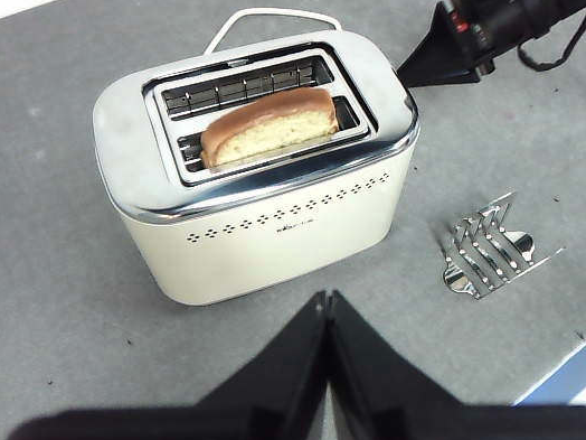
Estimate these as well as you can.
1. i need the depth for the rack located at column 487, row 254
Reply in plain English.
Maybe 53.4 cm.
2. the camera and pixel column 12, row 148 more than 80 cm apart?
no
3. Depth estimate for the toaster located at column 275, row 226, please. Reply in plain English.
The depth is 40.2 cm.
4. Tell me the distance from the viewpoint to pixel column 296, row 30. Reply in plain English.
Roughly 71.8 cm from the viewpoint.
